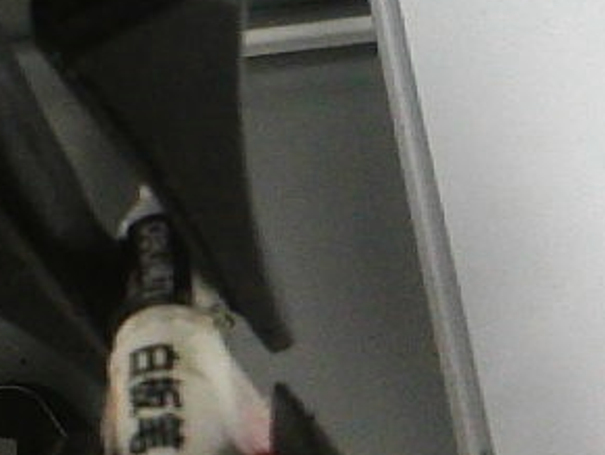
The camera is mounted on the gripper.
**how far away is the marker at (155, 378) from the camera in this shot
[cm]**
12.1

**Does point (430, 5) lie farther from the camera than point (161, 55)? True or false?**
true

**Quick sanity check: point (422, 69) more than 20 centimetres out from the camera? True or false?**
true

**What depth would a depth sensor at the camera report for point (585, 420)? [cm]**
39.0

**How far is the marker at (155, 378) from point (161, 55)? [cm]**
3.8

**Compare point (507, 322) with point (144, 97): which one is closer to the camera?**
point (144, 97)

**Estimate depth: point (78, 186). [cm]**
15.7

